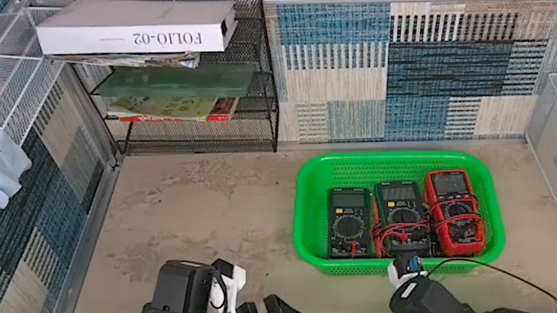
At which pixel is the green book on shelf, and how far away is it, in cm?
(123, 81), 100.3 cm
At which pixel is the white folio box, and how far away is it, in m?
(211, 25), 0.807 m
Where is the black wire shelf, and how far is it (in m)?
(212, 103), 1.041 m
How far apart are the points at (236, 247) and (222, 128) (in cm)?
29.9
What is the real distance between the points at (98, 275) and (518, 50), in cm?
94.3
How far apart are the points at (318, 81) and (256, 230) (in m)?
0.340
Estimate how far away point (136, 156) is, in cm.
125.0
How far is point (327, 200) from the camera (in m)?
1.107
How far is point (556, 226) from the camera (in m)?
1.087
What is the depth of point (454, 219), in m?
0.971
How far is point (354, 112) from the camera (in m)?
1.213
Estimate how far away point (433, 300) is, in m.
0.607
